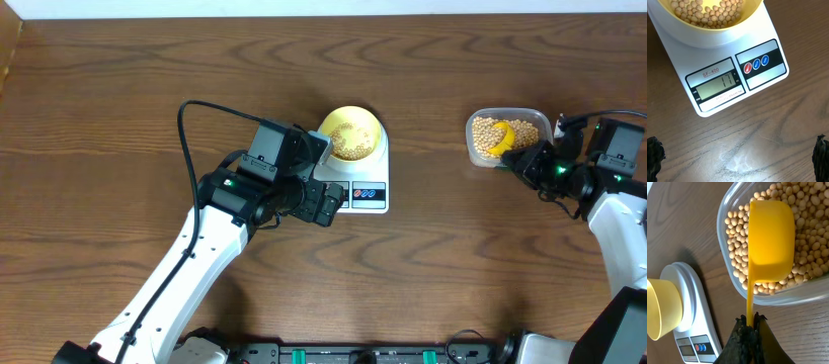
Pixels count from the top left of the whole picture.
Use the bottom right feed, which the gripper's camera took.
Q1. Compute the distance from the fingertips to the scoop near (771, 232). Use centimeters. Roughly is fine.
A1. 6 centimetres

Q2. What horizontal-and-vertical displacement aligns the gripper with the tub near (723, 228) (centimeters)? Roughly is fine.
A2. left 2 centimetres; up 4 centimetres

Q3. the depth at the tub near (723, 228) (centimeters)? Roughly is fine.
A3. 17 centimetres

